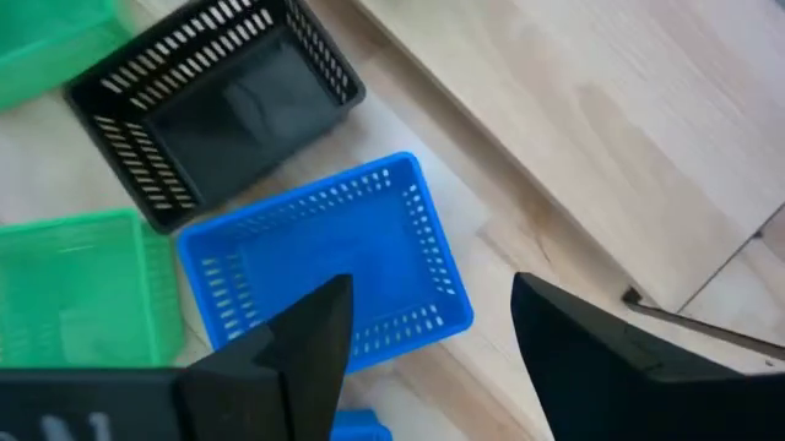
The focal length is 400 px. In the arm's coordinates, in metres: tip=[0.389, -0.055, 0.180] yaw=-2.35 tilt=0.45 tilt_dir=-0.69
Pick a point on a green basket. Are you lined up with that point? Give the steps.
Green basket: pixel (88, 277)
Going straight down, the gripper lands at: (420, 268)
Offset right in the image ~ -0.249 m
Offset up in the image ~ -0.010 m
Image right, in the arm's axes = (cos(yaw), sin(yaw)) = (cos(-2.35), sin(-2.35)) = (-0.703, -0.711)
Image up, in the arm's axes = (-sin(yaw), cos(yaw)) = (0.711, -0.703)
Move = offset right * image right + offset up * image up = -0.249 * (-0.703, -0.711) + (-0.010) * (0.711, -0.703) = (0.168, 0.184) m
Goal = tip + move = (0.389, -0.055) + (0.168, 0.184) = (0.557, 0.129) m
Length of the move = sqrt(0.168**2 + 0.184**2) = 0.249 m
Lined up (within 0.02 m)? 0.249 >= 0.02, so no
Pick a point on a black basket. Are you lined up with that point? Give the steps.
Black basket: pixel (233, 83)
Going straight down, the gripper lands at: (420, 268)
Offset right in the image ~ -0.141 m
Offset up in the image ~ 0.137 m
Image right, in the arm's axes = (cos(yaw), sin(yaw)) = (cos(-2.35), sin(-2.35)) = (-0.703, -0.711)
Image up, in the arm's axes = (-sin(yaw), cos(yaw)) = (0.711, -0.703)
Move = offset right * image right + offset up * image up = -0.141 * (-0.703, -0.711) + 0.137 * (0.711, -0.703) = (0.197, 0.004) m
Goal = tip + move = (0.389, -0.055) + (0.197, 0.004) = (0.586, -0.051) m
Length of the move = sqrt(0.197**2 + 0.004**2) = 0.197 m
Lined up (within 0.02 m)? 0.197 >= 0.02, so no
